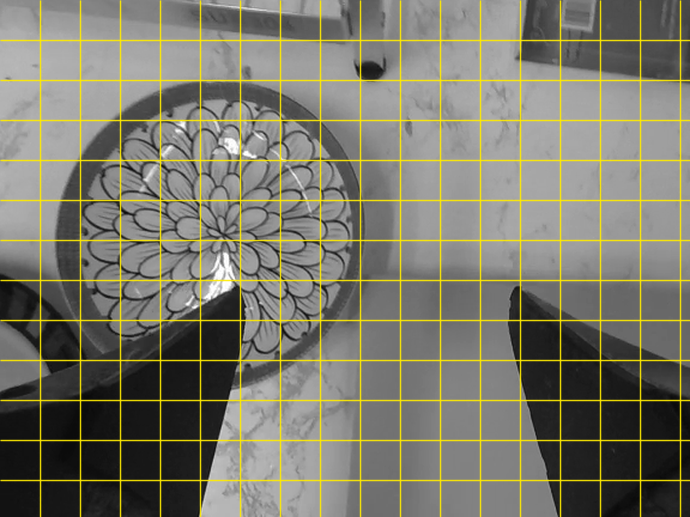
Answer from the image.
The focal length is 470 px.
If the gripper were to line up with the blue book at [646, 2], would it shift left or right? Right
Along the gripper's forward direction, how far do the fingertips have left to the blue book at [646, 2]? 26 centimeters
